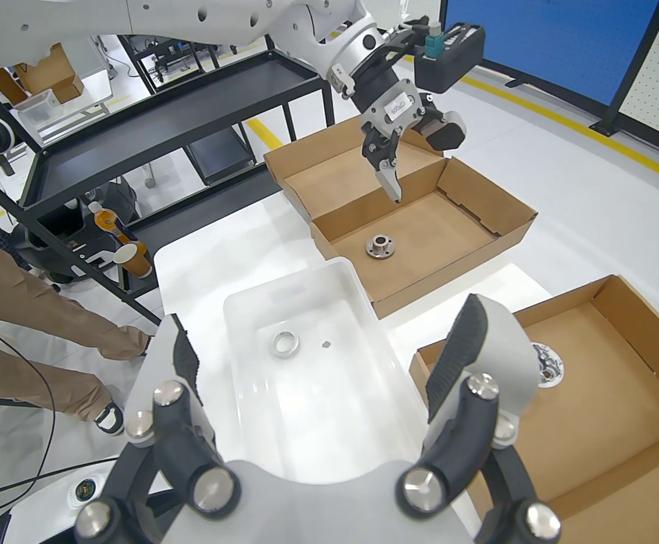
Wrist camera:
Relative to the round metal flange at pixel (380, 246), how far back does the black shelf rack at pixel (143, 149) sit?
0.136 m
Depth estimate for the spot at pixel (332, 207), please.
0.538 m
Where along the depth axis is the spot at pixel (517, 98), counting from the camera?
1.689 m
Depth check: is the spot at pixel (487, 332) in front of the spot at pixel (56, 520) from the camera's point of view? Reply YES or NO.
YES
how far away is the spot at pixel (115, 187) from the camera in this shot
1.295 m
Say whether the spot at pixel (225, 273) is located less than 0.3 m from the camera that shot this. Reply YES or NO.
NO
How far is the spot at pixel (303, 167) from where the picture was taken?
0.673 m
